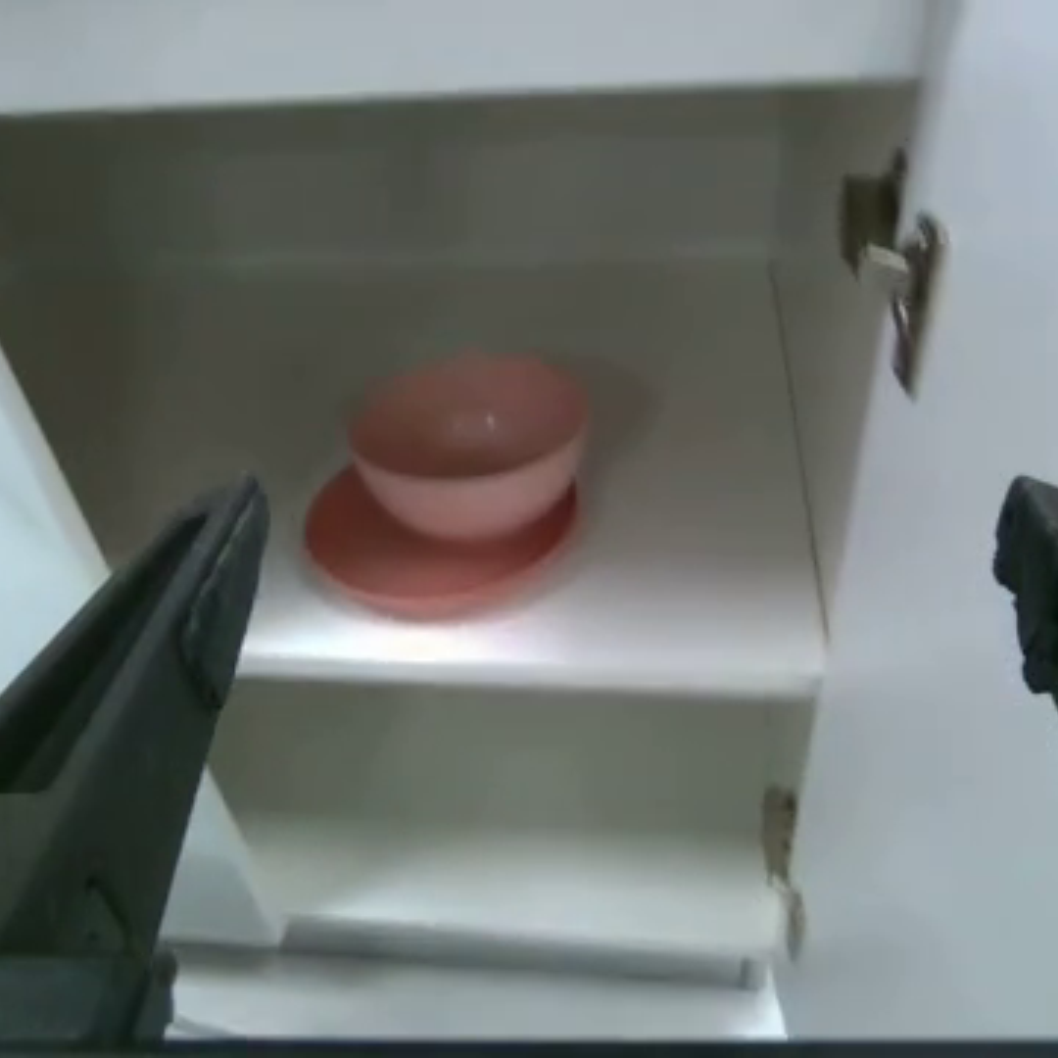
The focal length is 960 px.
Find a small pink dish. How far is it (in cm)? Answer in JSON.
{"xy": [421, 577], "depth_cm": 52.0}
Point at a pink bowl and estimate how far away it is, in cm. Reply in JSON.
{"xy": [468, 436], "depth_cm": 59.5}
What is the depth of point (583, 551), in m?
0.541
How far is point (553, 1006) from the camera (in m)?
0.738
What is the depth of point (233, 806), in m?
0.755
